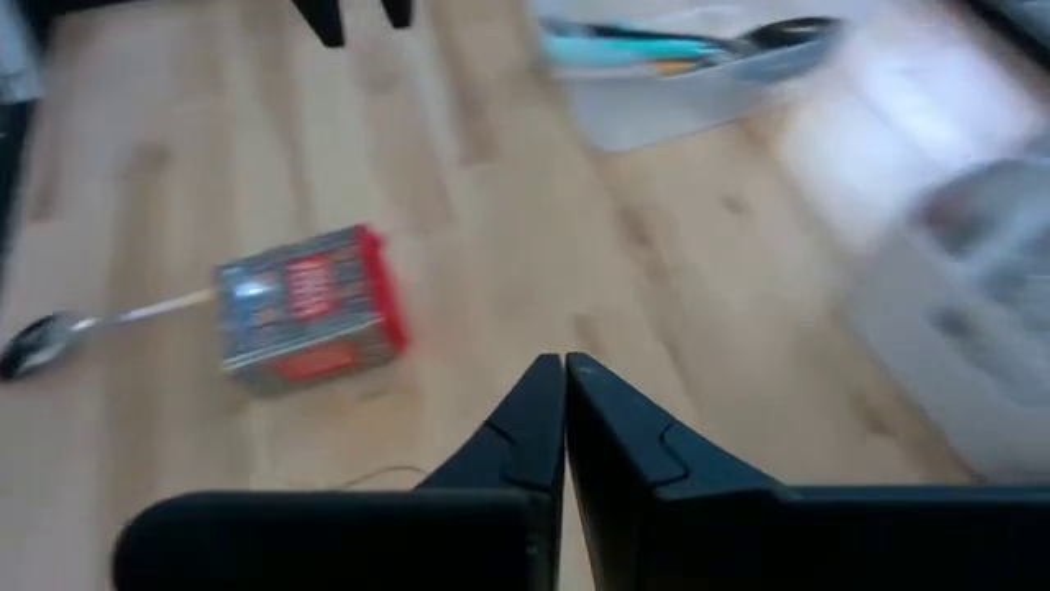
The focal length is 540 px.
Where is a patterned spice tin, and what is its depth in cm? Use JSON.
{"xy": [307, 304], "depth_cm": 25.9}
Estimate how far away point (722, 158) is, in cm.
35.9
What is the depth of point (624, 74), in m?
0.389
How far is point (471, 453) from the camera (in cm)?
6.6
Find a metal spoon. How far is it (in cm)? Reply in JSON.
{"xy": [45, 342], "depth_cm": 28.5}
